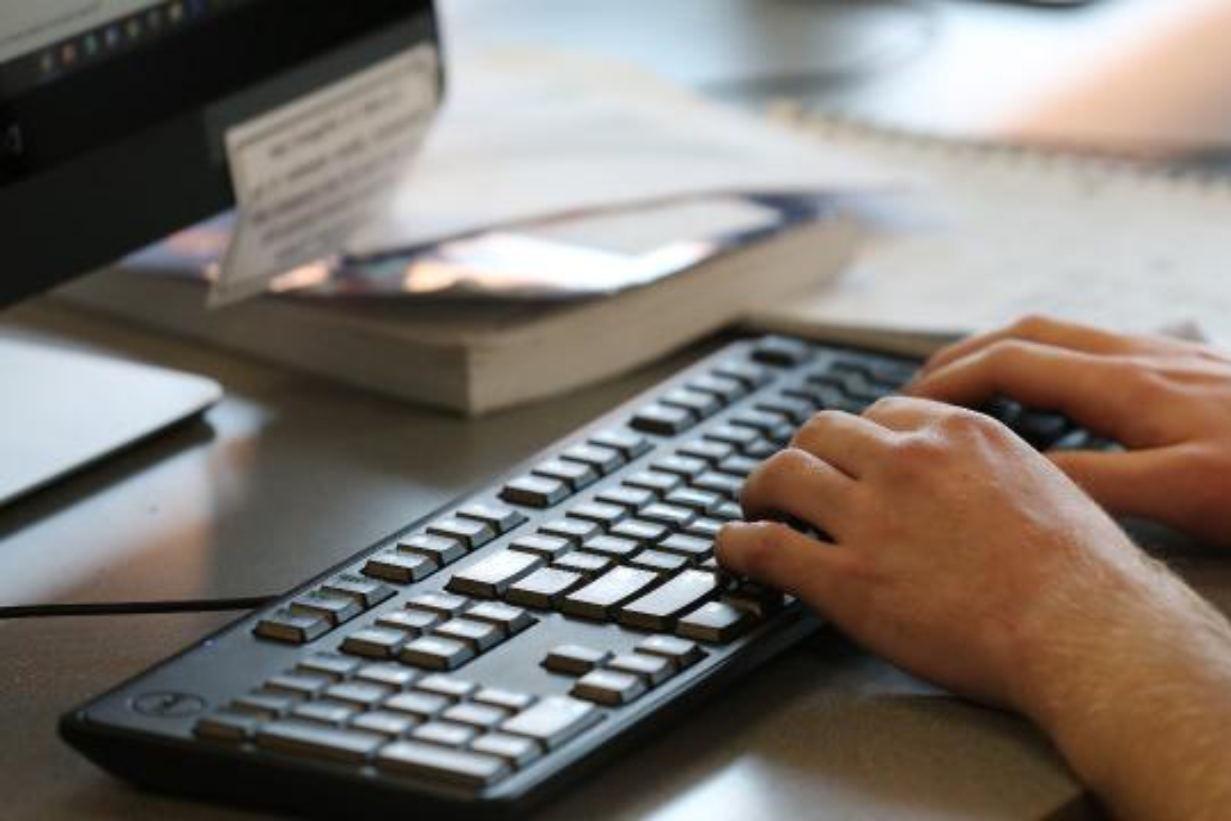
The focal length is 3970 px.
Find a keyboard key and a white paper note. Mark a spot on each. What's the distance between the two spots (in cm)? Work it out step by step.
Keyboard key: at (443, 765), depth: about 106.9 cm
White paper note: at (322, 167), depth: about 140.8 cm
Offset across the image: about 19.4 cm
Depth offset = 140.8 - 106.9 = 33.9 cm
Distance = sqrt(offset across the image^2 + depth offset^2) = sqrt(19.4^2 + 33.9^2) = 39.1 cm
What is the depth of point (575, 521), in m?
1.21
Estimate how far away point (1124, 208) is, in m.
1.56
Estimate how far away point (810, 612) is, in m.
1.18
